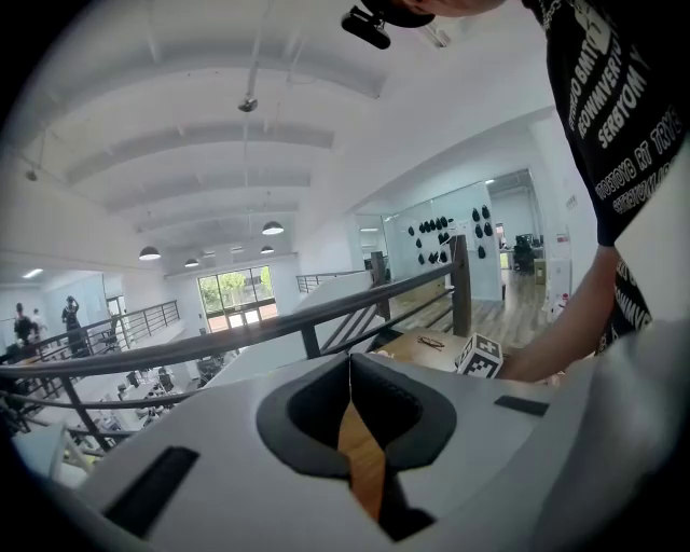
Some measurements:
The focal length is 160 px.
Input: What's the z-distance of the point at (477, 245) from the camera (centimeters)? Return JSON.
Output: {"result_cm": 271.5}
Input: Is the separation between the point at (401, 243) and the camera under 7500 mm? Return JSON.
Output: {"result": true}
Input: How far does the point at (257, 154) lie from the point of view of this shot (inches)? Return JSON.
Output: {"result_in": 104.5}
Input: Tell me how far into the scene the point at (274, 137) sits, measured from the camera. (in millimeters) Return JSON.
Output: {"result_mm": 2283}
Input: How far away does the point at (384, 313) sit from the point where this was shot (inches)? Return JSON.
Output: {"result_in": 105.8}
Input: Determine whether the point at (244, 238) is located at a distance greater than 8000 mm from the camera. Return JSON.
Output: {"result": false}
